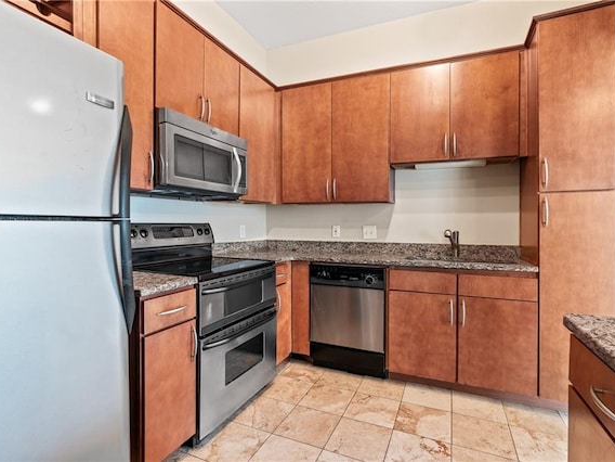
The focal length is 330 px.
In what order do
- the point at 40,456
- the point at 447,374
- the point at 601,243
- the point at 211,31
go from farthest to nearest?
the point at 211,31 > the point at 447,374 > the point at 601,243 > the point at 40,456

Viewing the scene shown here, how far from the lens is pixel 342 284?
8.06ft

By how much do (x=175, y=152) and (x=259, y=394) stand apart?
1.63 m

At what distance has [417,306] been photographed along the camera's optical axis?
2.26 m

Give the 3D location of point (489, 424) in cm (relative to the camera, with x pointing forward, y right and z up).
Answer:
(186, 105, -111)

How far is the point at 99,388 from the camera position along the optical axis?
3.74 ft

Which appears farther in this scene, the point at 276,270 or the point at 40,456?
the point at 276,270

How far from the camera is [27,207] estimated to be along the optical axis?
0.94m

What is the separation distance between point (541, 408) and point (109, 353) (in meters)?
2.40

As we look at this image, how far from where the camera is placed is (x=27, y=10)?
1256 mm

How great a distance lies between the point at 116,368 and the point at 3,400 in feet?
1.10

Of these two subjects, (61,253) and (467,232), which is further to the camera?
(467,232)

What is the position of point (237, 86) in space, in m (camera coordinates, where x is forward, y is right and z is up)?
(2.43, -0.51, 1.07)

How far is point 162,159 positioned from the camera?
5.80ft

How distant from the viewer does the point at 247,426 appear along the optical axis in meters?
1.86

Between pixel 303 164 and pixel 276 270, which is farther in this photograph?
pixel 303 164

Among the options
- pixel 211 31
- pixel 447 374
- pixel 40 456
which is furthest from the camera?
pixel 211 31

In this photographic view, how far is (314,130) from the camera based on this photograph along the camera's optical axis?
2.84m

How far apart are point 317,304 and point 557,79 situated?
2.12 metres

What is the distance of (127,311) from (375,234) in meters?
2.13

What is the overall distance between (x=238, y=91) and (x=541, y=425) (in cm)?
290

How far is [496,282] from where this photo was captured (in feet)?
6.74

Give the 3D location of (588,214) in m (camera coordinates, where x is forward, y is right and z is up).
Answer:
(1.84, 1.62, 0.10)
